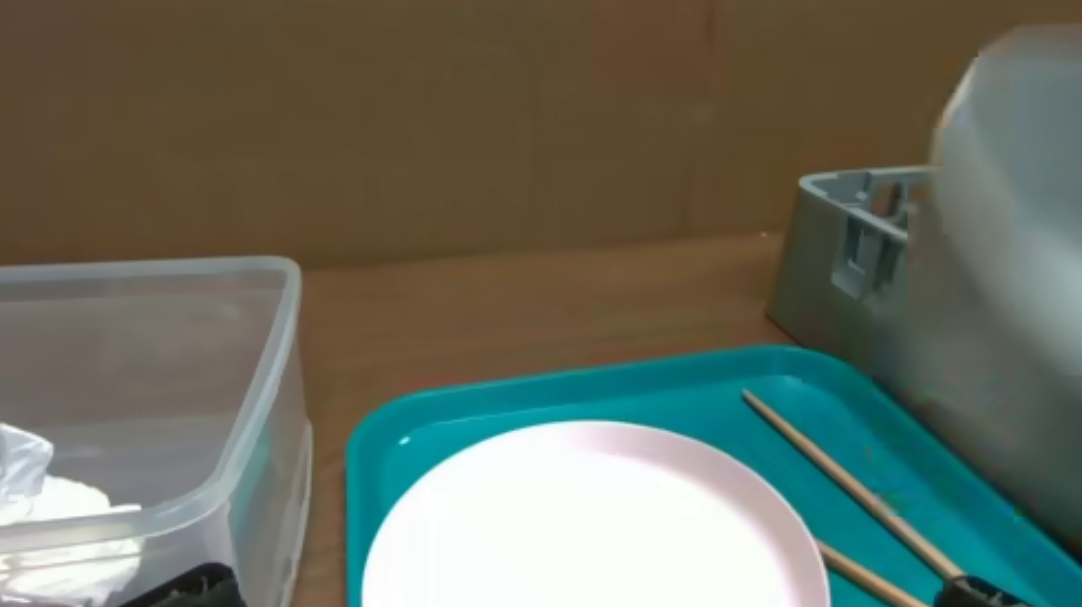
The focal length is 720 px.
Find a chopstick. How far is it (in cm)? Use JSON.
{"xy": [866, 499], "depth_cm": 35.6}
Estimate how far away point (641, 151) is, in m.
0.615
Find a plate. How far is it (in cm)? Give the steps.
Pixel: (597, 592)
Endpoints: (363, 583), (826, 583)
Size in pixels = 826 - 363 = 463 px
Real size ~ 18.5 cm
Depth = focal length * real size / size in pixels = 720 * 18.5 / 463 = 28.8 cm
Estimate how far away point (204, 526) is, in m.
0.201
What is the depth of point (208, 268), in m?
0.335
